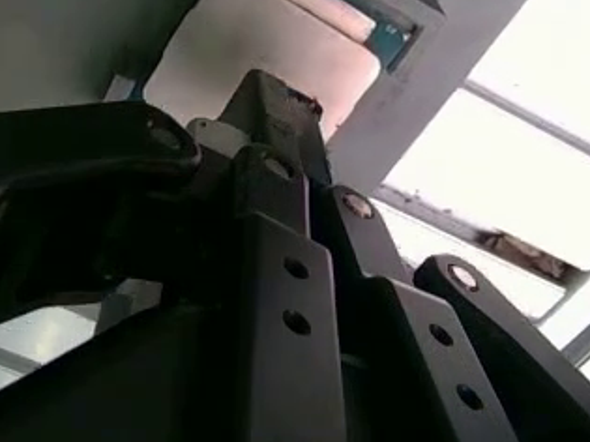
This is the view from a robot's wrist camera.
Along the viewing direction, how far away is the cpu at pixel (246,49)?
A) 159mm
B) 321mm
A

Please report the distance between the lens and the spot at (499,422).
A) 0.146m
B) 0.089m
B

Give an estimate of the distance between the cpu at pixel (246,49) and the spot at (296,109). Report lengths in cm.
1.7cm

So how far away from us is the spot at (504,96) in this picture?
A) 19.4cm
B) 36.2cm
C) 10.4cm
A

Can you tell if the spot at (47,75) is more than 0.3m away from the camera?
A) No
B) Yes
A

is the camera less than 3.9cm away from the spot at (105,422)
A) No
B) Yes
A

